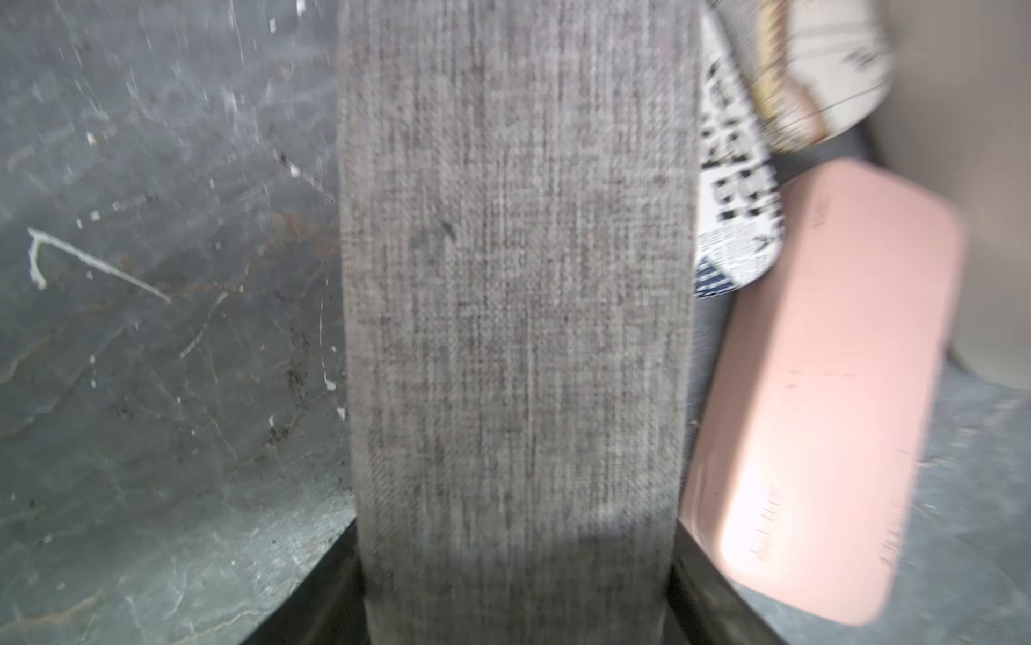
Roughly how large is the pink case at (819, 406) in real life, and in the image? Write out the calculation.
True size ≈ 16.3 cm
Edge pixels: (773, 597), (878, 170)
Size in the image = √((878 - 773)² + (597 - 170)²) = 440 px
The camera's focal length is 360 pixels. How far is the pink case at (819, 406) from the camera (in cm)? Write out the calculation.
Depth = focal length × true size / size in the image = 360 × 16.3 / 440 = 13.3 cm
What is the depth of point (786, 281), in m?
0.143
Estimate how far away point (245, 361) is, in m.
0.160
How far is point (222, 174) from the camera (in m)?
0.166
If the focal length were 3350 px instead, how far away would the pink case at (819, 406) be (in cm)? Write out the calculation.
Depth = focal length × true size / size in the image = 3350 × 16.3 / 440 = 124.1 cm
